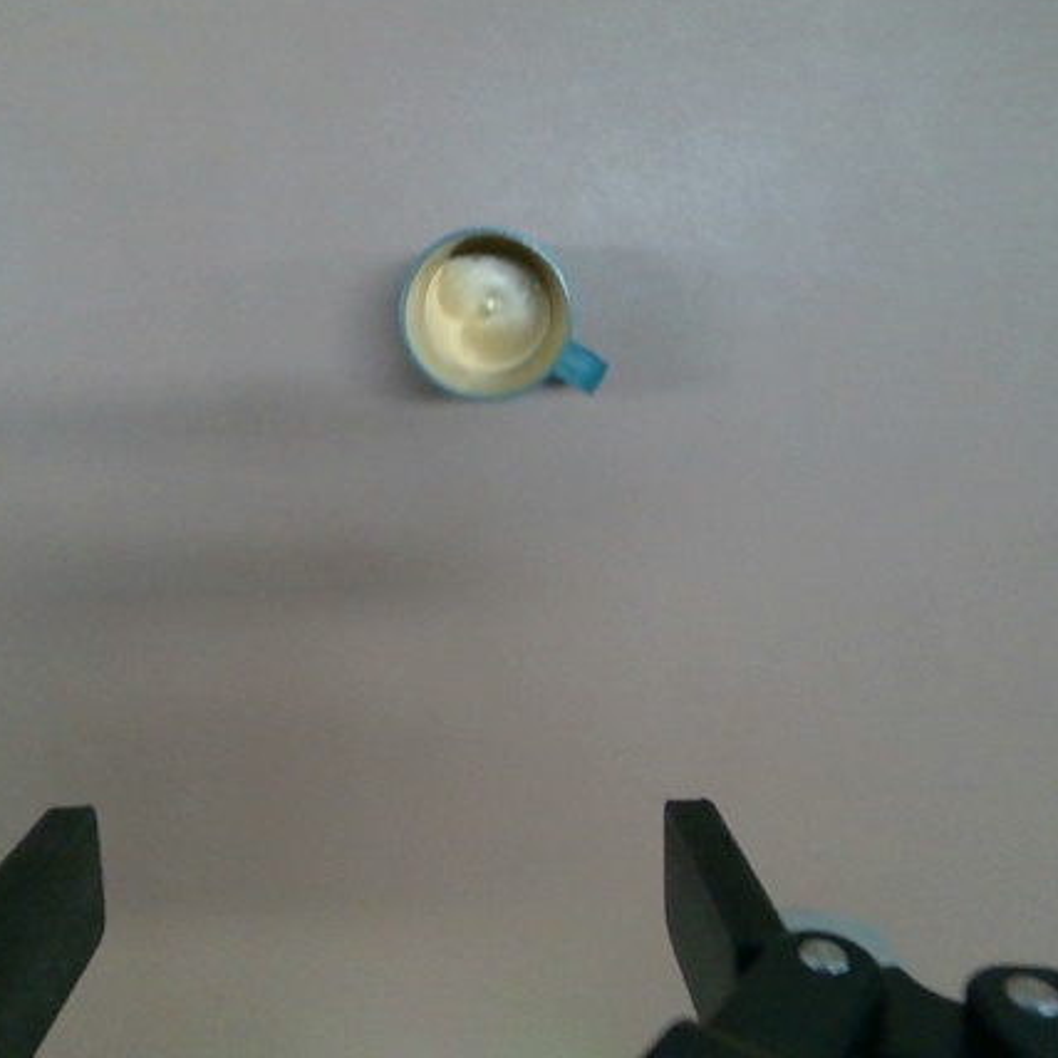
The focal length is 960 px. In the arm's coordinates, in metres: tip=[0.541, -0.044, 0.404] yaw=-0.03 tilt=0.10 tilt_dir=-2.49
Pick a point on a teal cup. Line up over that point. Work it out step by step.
Teal cup: at (484, 303)
Where the gripper would land: (477, 445)
Gap right in the picture: about 0.005 m
Gap up in the picture: about 0.082 m
Picture right, in the arm's axes = (cos(yaw), sin(yaw)) = (cos(-0.03), sin(-0.03)) = (1.000, -0.030)
Picture up, in the arm's axes = (-sin(yaw), cos(yaw)) = (0.030, 1.000)
Move = gap right * picture right + gap up * picture up = 0.005 * (1.000, -0.030) + 0.082 * (0.030, 1.000) = (0.007, 0.082) m
Goal = tip + move = (0.541, -0.044) + (0.007, 0.082) = (0.548, 0.038) m
Distance to move = sqrt(0.007^2 + 0.082^2) = 0.082 m
Lined up before moving (within 0.02 m)? 0.082 >= 0.02, so no
